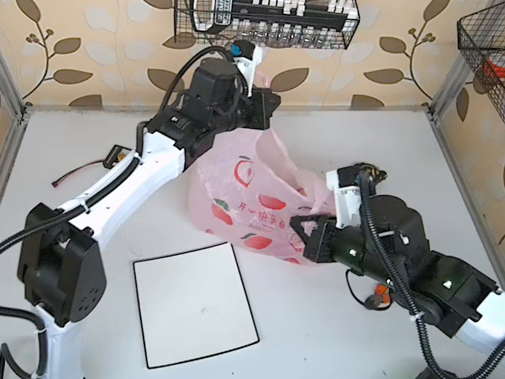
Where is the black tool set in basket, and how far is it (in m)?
(264, 17), 0.867 m
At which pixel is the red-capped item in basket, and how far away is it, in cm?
(499, 69), 90.4 cm
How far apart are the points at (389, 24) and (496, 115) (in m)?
0.37
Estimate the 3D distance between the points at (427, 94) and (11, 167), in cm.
114.7
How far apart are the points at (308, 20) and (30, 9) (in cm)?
64.1
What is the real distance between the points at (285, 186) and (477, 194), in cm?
62.3
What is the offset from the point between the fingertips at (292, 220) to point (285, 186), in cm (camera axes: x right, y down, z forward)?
-0.2, -5.3, 5.4
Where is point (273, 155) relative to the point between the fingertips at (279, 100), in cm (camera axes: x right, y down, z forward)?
-0.4, 10.2, 4.2
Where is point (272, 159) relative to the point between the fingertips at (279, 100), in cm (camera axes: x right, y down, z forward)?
-0.5, 11.1, 4.2
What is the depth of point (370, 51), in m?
1.11
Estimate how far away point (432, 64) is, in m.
1.14
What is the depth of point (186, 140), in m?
0.60
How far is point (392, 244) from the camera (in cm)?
54.0
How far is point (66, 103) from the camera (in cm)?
126.7
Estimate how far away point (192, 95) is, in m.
0.65
